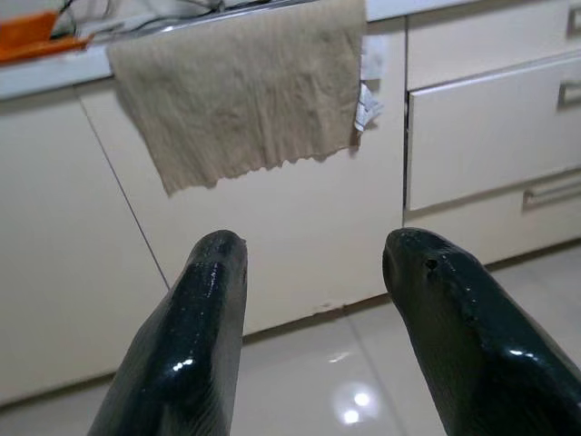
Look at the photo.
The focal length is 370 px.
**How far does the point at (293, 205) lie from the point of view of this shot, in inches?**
roughly 30.0 inches

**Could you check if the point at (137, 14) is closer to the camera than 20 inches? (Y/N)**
N

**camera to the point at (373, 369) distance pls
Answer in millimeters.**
roughly 874 millimeters

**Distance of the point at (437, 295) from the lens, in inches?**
roughly 2.8 inches

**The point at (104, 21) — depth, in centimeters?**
roughly 100.3 centimeters

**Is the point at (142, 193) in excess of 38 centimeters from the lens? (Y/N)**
Y

